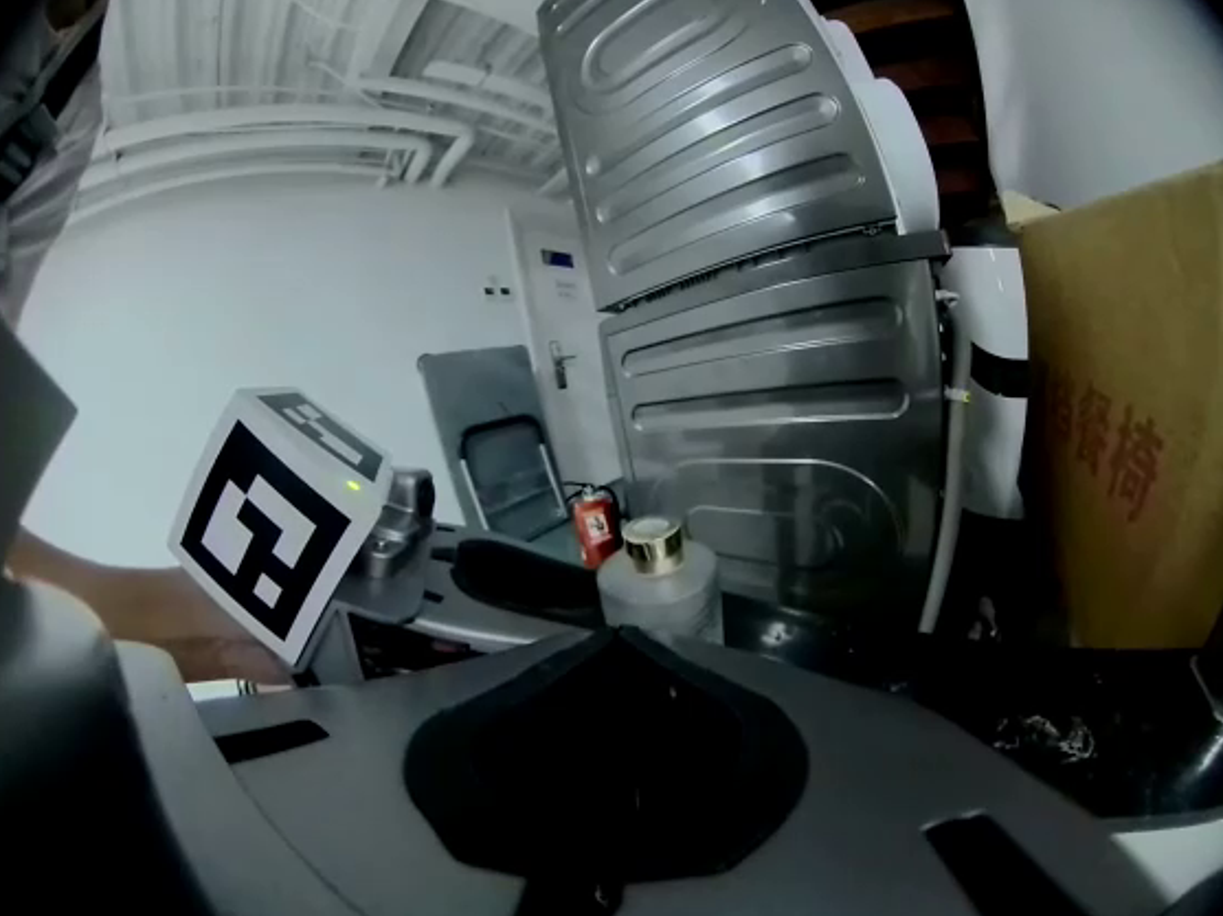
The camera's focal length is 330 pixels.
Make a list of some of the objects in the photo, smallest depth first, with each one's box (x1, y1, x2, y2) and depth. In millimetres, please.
clear glass bottle: [597, 516, 722, 644]; 152 mm
metal appliance panel: [602, 242, 944, 617]; 394 mm
red fire extinguisher: [569, 485, 621, 569]; 957 mm
white door: [507, 209, 621, 483]; 2188 mm

